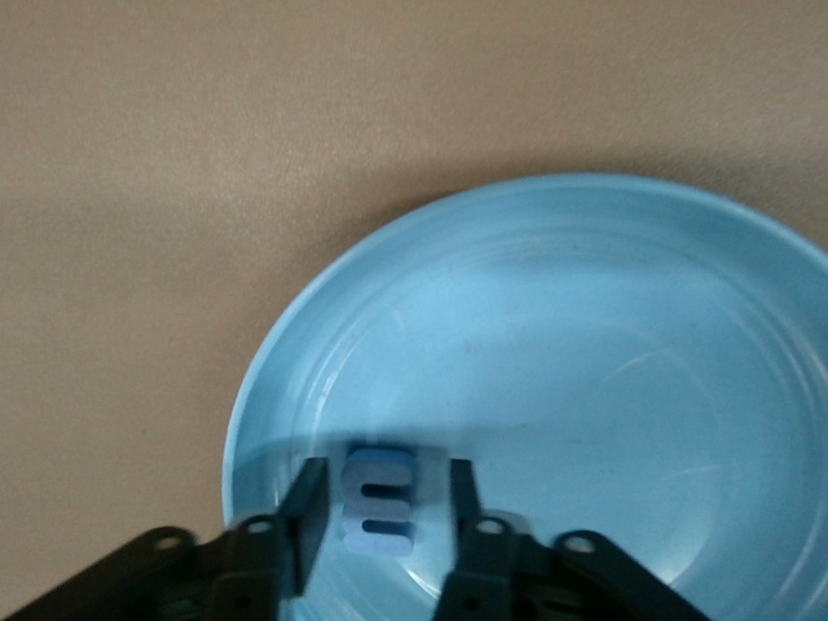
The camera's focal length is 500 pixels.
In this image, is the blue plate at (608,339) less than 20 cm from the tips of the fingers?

Yep.

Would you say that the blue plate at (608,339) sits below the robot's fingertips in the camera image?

Nope.

